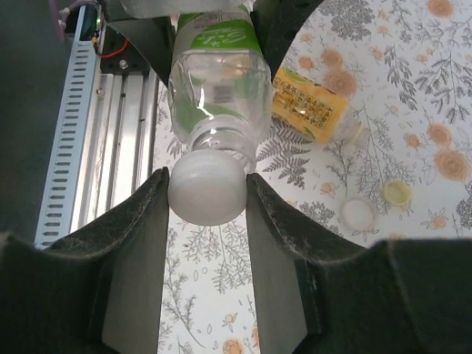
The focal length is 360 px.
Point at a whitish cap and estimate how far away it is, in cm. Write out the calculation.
Pixel: (358, 212)
Edges: (341, 215), (375, 215)
Size in pixels = 375 − 341 = 34 px
Actual size ≈ 4.0 cm
Distance = focal length × actual size ÷ size in pixels = 360 × 4.0 ÷ 34 = 42.4 cm
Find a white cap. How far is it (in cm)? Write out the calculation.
Pixel: (207, 187)
Edges: (207, 149), (207, 226)
Size in pixels = 226 − 149 = 77 px
Actual size ≈ 3.1 cm
Distance = focal length × actual size ÷ size in pixels = 360 × 3.1 ÷ 77 = 14.5 cm
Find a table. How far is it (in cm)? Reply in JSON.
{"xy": [428, 63], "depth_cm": 50.9}
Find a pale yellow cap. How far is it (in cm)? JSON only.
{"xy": [396, 191], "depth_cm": 43.5}
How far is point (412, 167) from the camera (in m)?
0.45
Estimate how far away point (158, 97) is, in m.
0.50
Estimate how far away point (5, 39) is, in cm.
54.3
